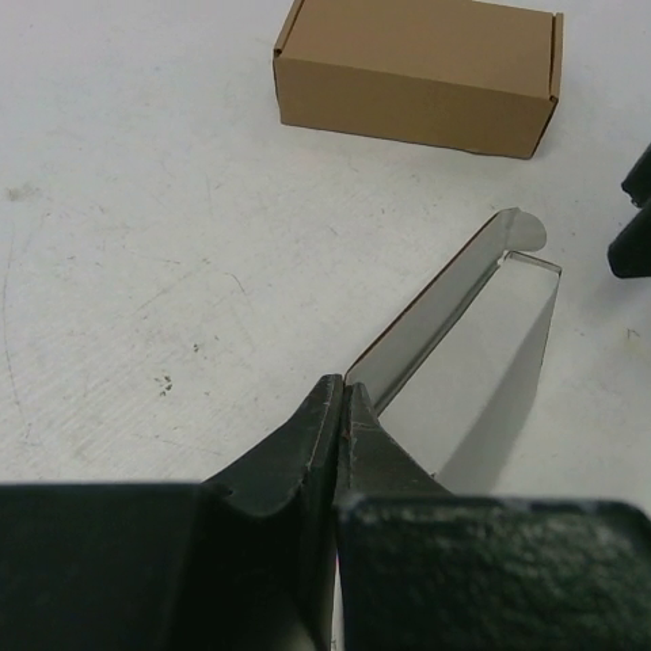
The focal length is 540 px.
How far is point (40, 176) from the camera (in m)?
0.34
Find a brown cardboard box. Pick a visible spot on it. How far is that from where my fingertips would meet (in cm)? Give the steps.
Where the fingertips would meet: at (342, 393), depth ≈ 14.9 cm
Brown cardboard box: at (446, 73), depth ≈ 33.0 cm
Ahead = object depth - fingertip depth = 33.0 - 14.9 = 18.1 cm
Right of the fingertips ≈ 5.9 cm
Down from the fingertips ≈ -17.7 cm
Total distance = √(ahead² + right² + down²) = √(18.1² + 5.9² + (-17.7)²) = 26.0 cm
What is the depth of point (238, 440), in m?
0.27
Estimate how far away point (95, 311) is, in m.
0.30
